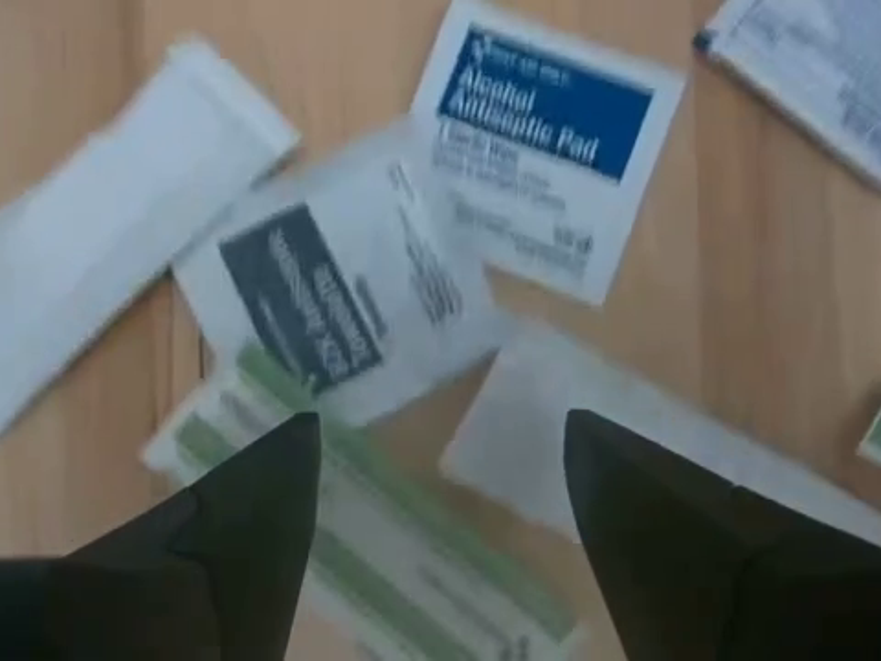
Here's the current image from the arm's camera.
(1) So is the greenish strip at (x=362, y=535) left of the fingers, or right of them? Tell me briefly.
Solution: In this image, the greenish strip at (x=362, y=535) sits on the gripper's left.
